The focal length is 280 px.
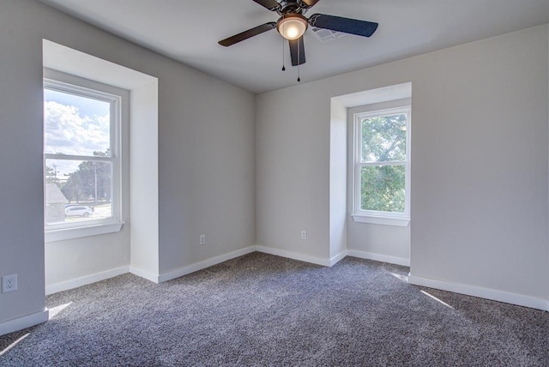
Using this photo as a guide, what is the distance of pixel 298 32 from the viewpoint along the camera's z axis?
1904 millimetres

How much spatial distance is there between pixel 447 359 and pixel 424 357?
14 cm

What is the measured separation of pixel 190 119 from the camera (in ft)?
11.1

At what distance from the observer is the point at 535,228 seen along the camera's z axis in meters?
2.47

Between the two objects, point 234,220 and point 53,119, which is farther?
point 234,220

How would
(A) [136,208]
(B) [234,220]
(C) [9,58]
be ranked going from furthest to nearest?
(B) [234,220] → (A) [136,208] → (C) [9,58]

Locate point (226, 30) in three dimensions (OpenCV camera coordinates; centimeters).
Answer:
(-44, -138, 250)

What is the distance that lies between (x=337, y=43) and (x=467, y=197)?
78.4 inches

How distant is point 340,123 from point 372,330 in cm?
267

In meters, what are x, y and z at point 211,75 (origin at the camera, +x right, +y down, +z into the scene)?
(-0.82, -1.41, 3.61)

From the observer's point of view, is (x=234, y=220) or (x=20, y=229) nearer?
(x=20, y=229)

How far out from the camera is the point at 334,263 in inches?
146

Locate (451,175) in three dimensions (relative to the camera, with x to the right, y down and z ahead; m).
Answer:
(1.81, -0.08, 2.83)

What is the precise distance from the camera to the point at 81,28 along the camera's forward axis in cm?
239

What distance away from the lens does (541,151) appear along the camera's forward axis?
7.98 feet

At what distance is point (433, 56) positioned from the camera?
291 centimetres

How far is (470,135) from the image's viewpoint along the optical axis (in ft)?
8.97

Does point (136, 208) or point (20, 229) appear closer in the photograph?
point (20, 229)

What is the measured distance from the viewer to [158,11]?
7.32 feet

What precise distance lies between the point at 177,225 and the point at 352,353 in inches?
90.0

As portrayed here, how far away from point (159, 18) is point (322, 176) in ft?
8.20

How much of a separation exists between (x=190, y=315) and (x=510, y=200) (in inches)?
120

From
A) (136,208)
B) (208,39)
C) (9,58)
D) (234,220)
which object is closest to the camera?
(9,58)
